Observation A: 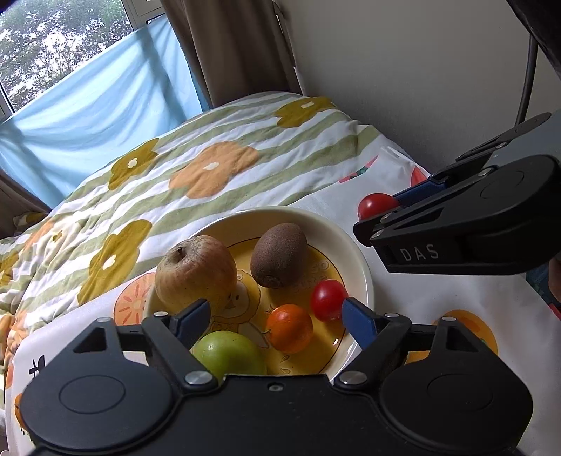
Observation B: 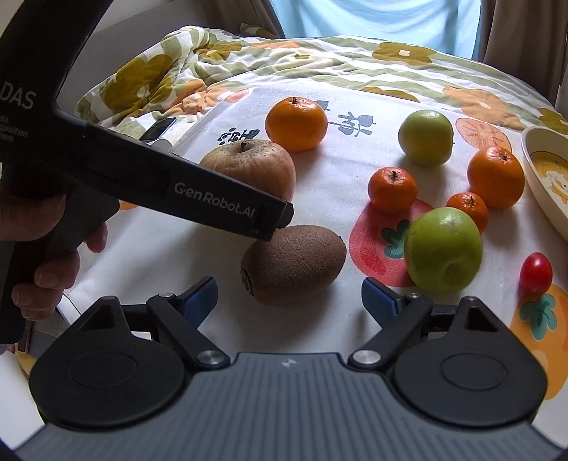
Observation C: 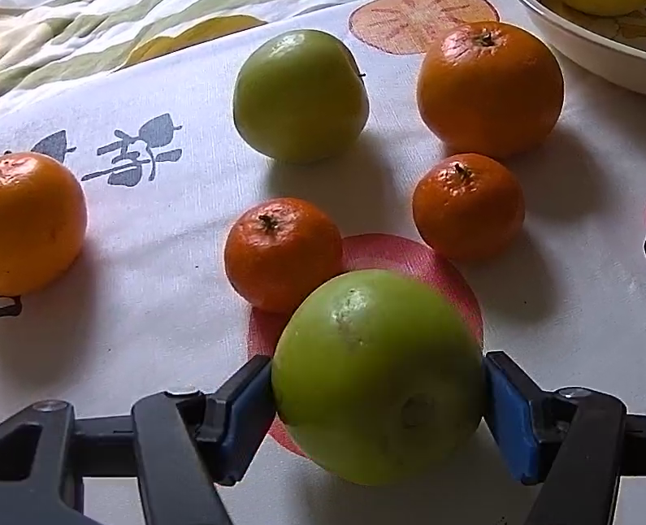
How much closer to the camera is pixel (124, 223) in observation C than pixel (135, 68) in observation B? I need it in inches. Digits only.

17.8

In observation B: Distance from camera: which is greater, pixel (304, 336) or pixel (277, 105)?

pixel (277, 105)

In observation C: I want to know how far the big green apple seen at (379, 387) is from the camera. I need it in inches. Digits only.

4.8

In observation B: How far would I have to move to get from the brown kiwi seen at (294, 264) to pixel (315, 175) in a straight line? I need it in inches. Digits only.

4.4

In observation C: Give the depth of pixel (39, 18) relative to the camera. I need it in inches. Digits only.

36.0

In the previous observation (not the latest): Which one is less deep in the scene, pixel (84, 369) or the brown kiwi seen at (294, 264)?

pixel (84, 369)

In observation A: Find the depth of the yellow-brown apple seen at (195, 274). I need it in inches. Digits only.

7.4

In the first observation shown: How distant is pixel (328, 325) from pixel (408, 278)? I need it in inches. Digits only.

3.3

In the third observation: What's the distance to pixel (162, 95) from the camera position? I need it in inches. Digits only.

12.2

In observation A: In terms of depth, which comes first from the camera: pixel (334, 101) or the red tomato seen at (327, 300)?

red tomato seen at (327, 300)

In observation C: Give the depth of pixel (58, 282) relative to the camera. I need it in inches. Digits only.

9.1

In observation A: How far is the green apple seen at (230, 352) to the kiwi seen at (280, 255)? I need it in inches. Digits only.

3.5

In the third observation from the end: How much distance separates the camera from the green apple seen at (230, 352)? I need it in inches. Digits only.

6.1

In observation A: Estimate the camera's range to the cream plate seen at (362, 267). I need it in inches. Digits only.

7.6

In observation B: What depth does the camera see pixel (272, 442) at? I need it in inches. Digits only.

1.3

